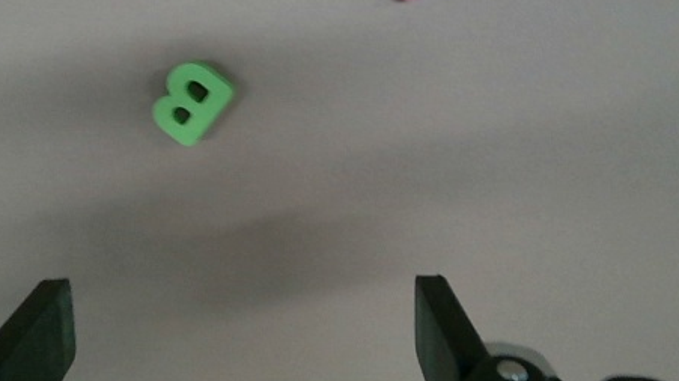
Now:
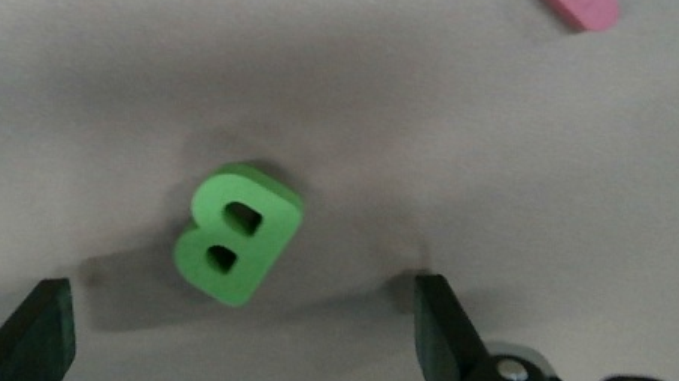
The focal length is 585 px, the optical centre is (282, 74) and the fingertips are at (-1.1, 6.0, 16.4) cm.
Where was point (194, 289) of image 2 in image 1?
[163, 134]
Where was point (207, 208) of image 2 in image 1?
[175, 82]
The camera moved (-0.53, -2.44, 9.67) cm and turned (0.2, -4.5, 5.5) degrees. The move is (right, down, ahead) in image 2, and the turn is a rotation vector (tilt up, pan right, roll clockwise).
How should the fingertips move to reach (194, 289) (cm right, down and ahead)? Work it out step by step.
In image 1: (163, 134)
Lens distortion: small
Without the rotation = (163, 134) rotated by (-0.2, 4.5, -5.5) degrees = (216, 144)
Parallax in y = 144 − 289 = -145 px
Pixels from centre = 144 − 74 = 70 px
Depth = (focal length × move down − pixels from centre × move ahead) / parallax = (585 × (-2.44) − 70 × 9.67) / (-145) = (-1427.4 − 676.9) / (-145) = -2104.3 / (-145) = 14.5 cm
Right of the camera = (x − centre x) × depth / focal length = (194 − 282) × 14.5 / 585 = -2.2 cm
Down from the camera = (y − centre y) × depth / focal length = (289 − 74) × 14.5 / 585 = 5.3 cm
Offset = (right, down, depth) − fingertips = (-2.2, 5.3, 14.5) − (-1.1, 6.0, 16.4) = (-1.1, -0.7, -1.9) cm
Would closing now pinch that exact spot? yes
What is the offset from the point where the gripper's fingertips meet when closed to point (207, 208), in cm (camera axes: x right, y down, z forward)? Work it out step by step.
In image 1: (175, 82)
Lens distortion: small
Without the rotation = (175, 82) rotated by (-0.2, 4.5, -5.5) degrees = (223, 92)
Parallax in y = 92 − 208 = -116 px
Pixels from centre = 92 − 74 = 18 px
Depth = (focal length × move down − pixels from centre × move ahead) / parallax = (585 × (-2.44) − 18 × 9.67) / (-116) = (-1427.4 − 174.06) / (-116) = -1601.46 / (-116) = 13.8 cm
Right of the camera = (x − centre x) × depth / focal length = (207 − 282) × 13.8 / 585 = -1.8 cm
Down from the camera = (y − centre y) × depth / focal length = (208 − 74) × 13.8 / 585 = 3.2 cm
Offset = (right, down, depth) − fingertips = (-1.8, 3.2, 13.8) − (-1.1, 6.0, 16.4) = (-0.7, -2.8, -2.6) cm
Would closing now pinch that exact spot? no
